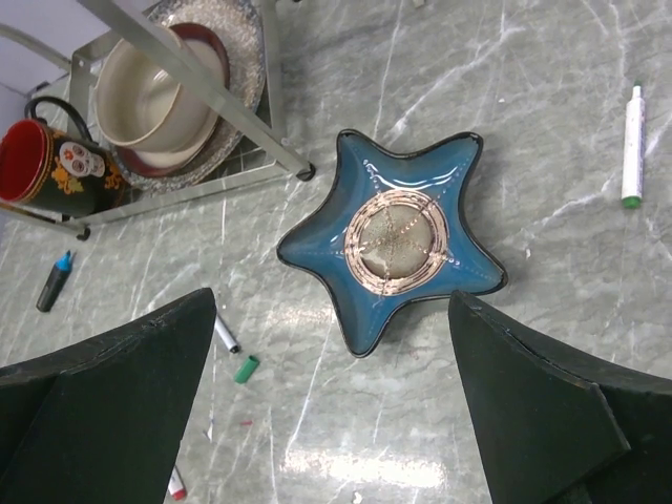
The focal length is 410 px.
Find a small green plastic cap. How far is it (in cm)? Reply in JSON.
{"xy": [250, 364], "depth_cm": 44.0}
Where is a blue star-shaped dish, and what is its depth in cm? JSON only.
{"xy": [389, 242], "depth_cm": 40.3}
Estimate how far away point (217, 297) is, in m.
0.488
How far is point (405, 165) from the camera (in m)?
0.392
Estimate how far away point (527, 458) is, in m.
0.087
